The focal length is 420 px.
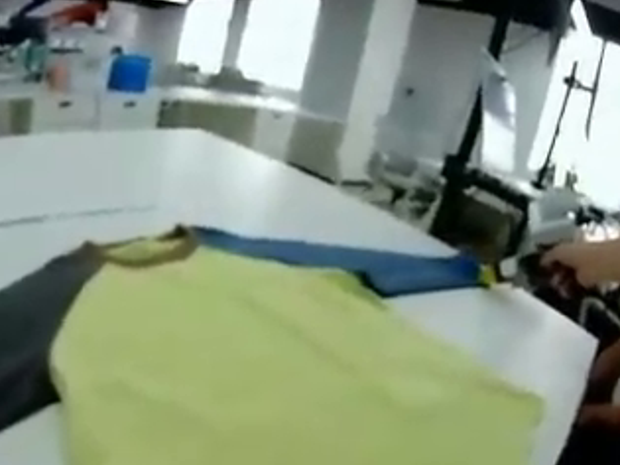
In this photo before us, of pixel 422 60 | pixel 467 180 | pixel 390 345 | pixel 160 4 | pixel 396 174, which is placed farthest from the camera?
pixel 160 4

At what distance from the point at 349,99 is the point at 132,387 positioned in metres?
4.30

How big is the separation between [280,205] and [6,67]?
5658 mm

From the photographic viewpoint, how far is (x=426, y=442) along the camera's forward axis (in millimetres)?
266

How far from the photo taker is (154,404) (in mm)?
234

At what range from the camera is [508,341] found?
454 mm

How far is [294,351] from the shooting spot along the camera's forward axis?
12.99 inches

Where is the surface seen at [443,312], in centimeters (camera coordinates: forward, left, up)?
(48.2, -16.4, -9.1)

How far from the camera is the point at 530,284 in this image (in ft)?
1.77

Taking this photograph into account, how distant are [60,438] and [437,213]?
3.062 ft

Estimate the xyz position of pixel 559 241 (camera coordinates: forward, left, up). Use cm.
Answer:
(49.6, -34.0, 0.3)

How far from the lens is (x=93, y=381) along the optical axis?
235 millimetres

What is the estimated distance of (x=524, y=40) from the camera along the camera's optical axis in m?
4.07

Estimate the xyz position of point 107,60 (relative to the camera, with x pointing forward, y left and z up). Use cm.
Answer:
(221.2, 118.9, 111.9)

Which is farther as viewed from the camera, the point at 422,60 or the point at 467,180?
the point at 422,60

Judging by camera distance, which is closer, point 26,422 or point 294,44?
point 26,422

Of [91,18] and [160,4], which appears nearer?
[91,18]

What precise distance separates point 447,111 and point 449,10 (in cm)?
136.3

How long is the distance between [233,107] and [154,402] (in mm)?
2999

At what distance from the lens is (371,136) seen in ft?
14.89

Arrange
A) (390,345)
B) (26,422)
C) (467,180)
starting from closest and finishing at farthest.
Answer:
(26,422), (390,345), (467,180)

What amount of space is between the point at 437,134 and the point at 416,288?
15.062 ft

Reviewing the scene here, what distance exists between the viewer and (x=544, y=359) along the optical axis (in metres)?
0.44
